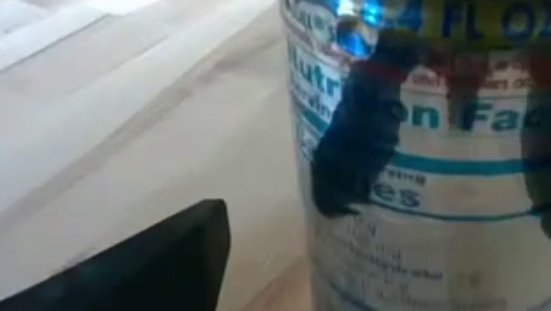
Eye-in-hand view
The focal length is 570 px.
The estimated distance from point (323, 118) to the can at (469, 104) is 21 millimeters.
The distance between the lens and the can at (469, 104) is 62 millimeters.
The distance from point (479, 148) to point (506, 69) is 11 millimeters.
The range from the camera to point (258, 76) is 294 millimeters.
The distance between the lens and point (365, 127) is 71 millimeters.
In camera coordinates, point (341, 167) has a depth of 78 millimeters.
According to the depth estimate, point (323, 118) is 76 millimeters from the camera.
